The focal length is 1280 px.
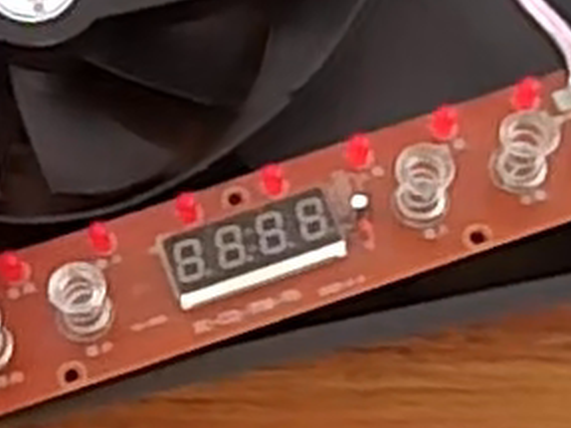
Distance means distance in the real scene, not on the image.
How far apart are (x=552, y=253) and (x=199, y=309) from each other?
0.329ft

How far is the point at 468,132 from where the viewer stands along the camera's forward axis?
1.045 ft

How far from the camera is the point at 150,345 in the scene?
0.30 m

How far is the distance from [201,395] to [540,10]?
13.4 centimetres

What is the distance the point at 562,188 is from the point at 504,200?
1.4 cm

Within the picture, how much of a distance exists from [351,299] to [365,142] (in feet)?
0.13

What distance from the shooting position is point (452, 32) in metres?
0.38

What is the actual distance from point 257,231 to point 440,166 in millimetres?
45

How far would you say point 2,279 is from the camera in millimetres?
304

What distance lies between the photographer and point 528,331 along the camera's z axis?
1.191ft

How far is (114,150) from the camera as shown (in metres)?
0.34

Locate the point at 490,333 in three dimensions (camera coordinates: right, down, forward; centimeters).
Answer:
(5.7, 3.4, 36.2)

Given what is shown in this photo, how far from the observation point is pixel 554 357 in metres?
0.36

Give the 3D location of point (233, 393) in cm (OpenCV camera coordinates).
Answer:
(-1.4, 4.9, 35.0)

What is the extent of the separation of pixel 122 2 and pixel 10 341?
0.09m

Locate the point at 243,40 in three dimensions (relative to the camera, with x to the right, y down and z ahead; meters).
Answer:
(-0.012, -0.047, 0.354)

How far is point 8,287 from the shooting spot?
30.4 cm

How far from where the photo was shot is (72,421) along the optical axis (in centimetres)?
34.8
